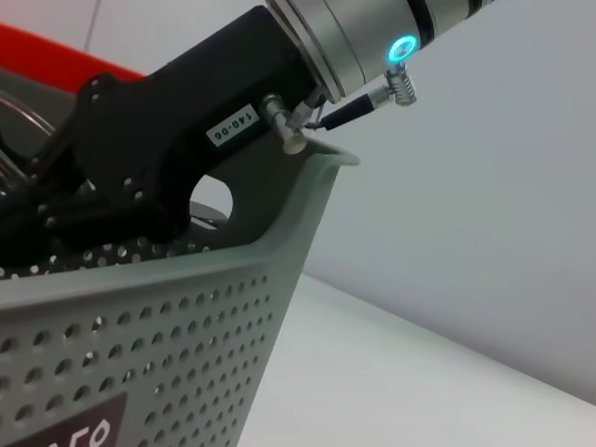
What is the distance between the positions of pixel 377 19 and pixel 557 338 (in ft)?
1.929

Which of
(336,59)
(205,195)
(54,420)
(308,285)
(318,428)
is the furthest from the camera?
(308,285)

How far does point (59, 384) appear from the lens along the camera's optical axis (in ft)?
0.673

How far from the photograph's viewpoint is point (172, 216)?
11.59 inches

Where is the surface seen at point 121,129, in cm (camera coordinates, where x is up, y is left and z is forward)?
(3.5, 6.6, 29.0)

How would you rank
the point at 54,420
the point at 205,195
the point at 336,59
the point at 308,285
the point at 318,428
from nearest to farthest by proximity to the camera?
the point at 54,420
the point at 336,59
the point at 318,428
the point at 205,195
the point at 308,285

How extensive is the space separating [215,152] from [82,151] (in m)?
0.050

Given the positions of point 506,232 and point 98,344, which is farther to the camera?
point 506,232

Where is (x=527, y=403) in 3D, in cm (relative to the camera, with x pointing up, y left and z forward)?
(-16.1, -20.6, 68.6)

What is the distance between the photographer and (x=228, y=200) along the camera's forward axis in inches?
29.94

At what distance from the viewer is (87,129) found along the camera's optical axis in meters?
0.295

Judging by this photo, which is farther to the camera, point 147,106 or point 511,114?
point 511,114

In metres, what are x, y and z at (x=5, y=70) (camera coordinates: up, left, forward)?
(0.085, 0.162, 0.432)

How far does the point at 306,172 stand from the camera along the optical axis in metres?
0.292

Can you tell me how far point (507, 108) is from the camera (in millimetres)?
778

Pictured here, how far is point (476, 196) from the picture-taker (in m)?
0.797

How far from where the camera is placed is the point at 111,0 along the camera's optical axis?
0.812m

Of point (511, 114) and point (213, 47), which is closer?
point (213, 47)

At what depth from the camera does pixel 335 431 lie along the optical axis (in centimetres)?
51.3

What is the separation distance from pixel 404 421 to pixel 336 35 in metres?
0.366

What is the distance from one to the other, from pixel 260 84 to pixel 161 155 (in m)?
0.045

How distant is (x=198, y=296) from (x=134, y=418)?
1.70 inches

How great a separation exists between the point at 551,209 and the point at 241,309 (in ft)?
1.819
